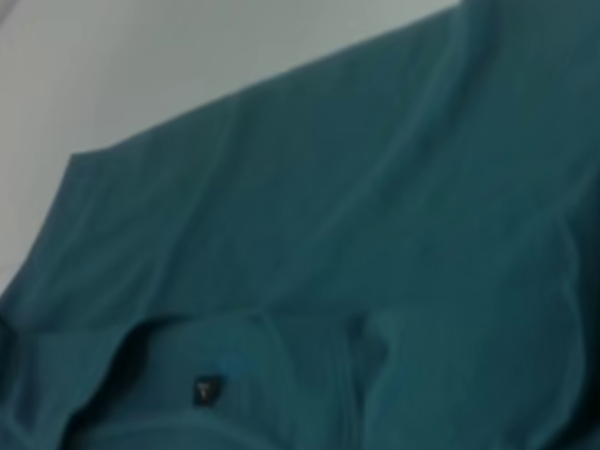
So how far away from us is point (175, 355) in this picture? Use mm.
505 millimetres.
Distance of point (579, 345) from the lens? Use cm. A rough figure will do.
33 centimetres.
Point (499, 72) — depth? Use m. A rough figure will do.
0.50 metres.
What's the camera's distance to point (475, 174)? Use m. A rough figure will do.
0.46 metres.
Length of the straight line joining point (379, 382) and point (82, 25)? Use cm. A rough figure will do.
69 centimetres.
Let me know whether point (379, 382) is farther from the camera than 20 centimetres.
Yes.
